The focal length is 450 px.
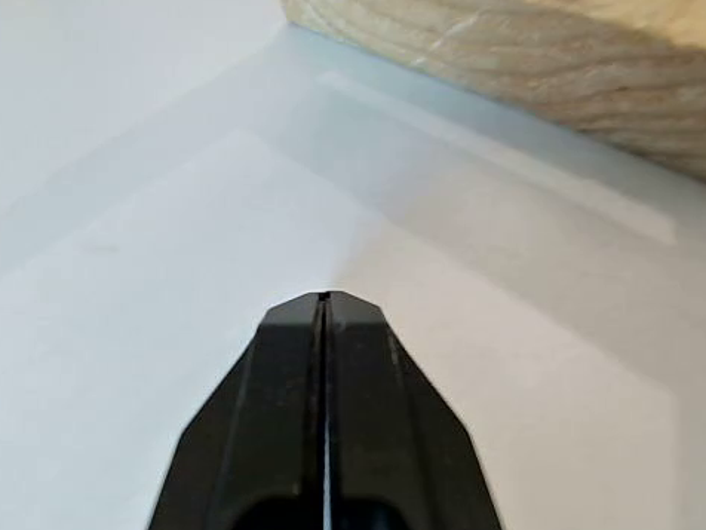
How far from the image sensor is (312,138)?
136 millimetres

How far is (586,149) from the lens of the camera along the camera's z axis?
0.12 m

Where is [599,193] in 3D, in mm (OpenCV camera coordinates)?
(59, -17, 115)

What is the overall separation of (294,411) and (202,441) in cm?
1.3

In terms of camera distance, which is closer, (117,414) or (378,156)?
(117,414)

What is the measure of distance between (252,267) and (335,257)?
2.1cm

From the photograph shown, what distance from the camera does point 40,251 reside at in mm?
125

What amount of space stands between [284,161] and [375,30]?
5.6 cm

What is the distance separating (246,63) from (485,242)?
0.11 meters

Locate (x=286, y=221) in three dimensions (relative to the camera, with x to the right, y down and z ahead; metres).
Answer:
(-0.018, -0.012, 0.120)

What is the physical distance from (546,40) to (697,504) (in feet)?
0.34

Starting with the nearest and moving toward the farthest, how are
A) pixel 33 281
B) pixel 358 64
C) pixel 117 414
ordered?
pixel 117 414 < pixel 33 281 < pixel 358 64

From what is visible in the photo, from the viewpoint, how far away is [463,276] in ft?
0.35

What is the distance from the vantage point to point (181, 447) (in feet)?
0.19

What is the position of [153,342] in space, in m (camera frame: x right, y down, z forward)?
(-0.048, 0.018, 0.104)

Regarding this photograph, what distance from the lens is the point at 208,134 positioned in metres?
0.14

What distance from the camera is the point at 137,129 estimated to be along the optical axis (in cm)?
14.8

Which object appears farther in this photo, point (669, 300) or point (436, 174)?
point (436, 174)

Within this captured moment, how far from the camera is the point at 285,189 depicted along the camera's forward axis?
0.416 feet

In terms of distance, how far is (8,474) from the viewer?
3.57 inches

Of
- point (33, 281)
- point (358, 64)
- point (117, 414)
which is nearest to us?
point (117, 414)

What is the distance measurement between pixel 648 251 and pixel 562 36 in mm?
55

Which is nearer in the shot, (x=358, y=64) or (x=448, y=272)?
(x=448, y=272)
